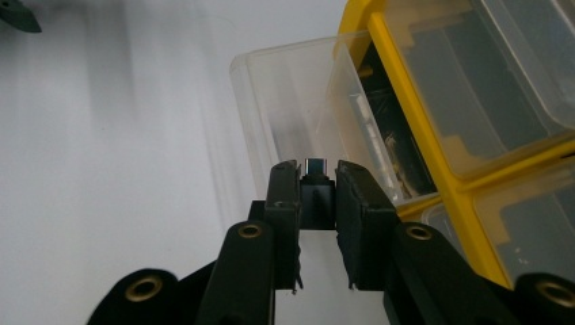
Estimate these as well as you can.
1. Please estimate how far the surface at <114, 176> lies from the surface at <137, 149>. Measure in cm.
3.1 cm or so.
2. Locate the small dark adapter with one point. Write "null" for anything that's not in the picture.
<315, 183>
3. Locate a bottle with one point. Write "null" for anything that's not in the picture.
null
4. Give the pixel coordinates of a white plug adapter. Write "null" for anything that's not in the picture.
null
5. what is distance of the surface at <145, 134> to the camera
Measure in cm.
About 28.1 cm.
